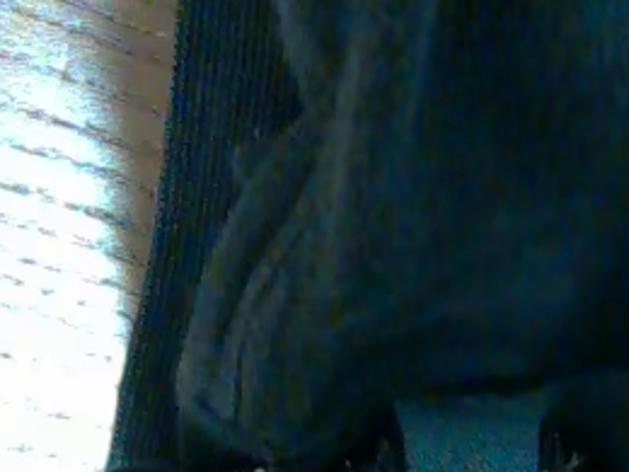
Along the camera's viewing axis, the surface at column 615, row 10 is 0.07 metres out.
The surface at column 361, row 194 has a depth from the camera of 0.08 metres.
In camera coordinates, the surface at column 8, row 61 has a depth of 0.08 metres.
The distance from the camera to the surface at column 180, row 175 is 0.09 metres.
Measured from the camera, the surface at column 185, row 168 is 0.09 metres away.
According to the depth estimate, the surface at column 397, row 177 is 0.08 metres from the camera.
